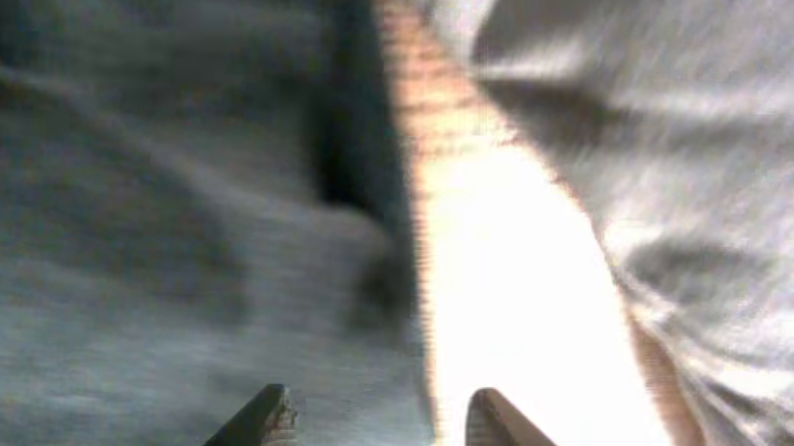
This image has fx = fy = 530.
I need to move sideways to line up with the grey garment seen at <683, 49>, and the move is 0.031 m right.
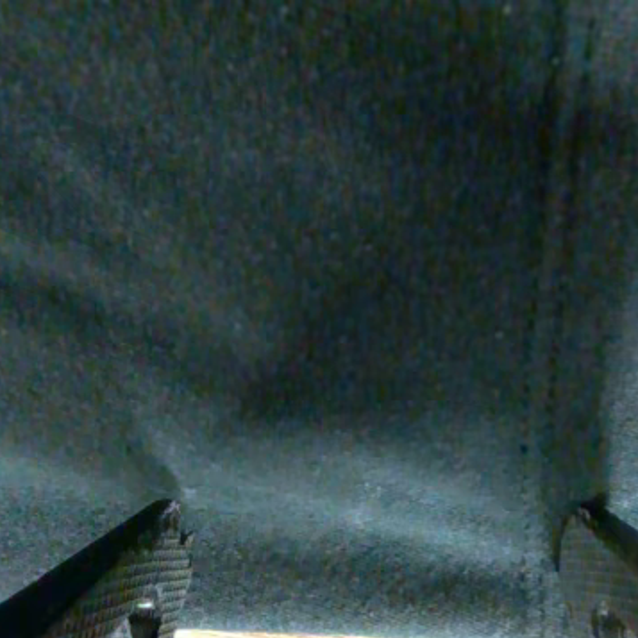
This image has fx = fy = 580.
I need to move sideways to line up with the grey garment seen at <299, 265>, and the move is 0.010 m left.
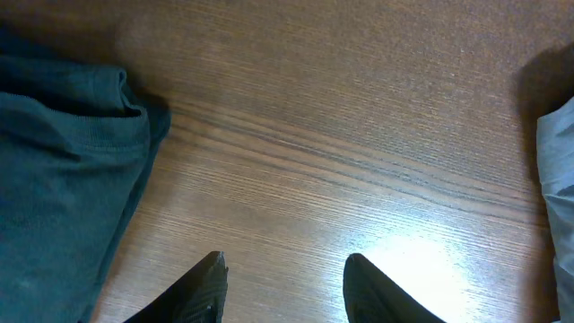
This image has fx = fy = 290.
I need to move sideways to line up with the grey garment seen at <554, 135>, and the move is 0.190 m right.
